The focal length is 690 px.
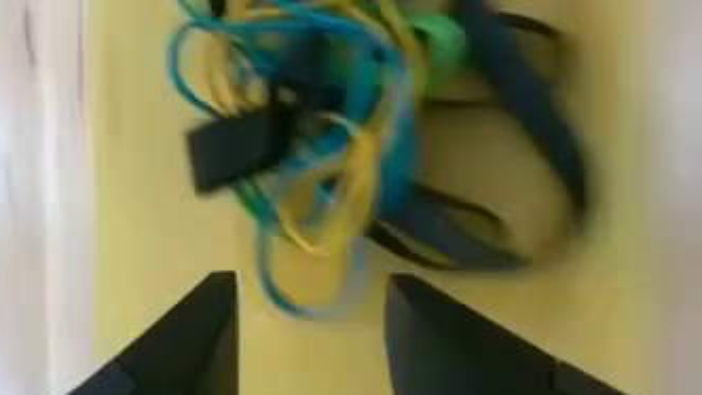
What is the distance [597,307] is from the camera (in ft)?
0.68

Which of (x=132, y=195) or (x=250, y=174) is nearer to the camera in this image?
(x=250, y=174)

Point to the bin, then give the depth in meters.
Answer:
(140, 115), 0.239 meters

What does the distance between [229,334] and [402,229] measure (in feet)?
0.35

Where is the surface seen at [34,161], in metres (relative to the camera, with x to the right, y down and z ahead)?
(-0.123, -0.014, 0.253)

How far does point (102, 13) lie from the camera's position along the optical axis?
9.49 inches

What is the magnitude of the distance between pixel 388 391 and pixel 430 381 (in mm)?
140

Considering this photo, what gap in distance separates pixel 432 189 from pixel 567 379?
0.14 metres

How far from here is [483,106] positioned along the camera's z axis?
208mm

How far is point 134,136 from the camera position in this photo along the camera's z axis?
0.788ft

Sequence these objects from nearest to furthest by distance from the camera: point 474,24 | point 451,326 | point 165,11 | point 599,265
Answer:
point 451,326, point 474,24, point 599,265, point 165,11

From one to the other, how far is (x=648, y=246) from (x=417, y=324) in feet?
0.44

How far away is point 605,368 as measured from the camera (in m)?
0.21

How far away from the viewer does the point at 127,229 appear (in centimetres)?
24.3

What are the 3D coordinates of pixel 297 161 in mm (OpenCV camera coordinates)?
(-16, -10, 194)

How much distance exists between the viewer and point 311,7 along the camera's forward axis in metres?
0.18

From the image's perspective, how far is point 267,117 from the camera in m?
0.19

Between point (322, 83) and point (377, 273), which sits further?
point (377, 273)
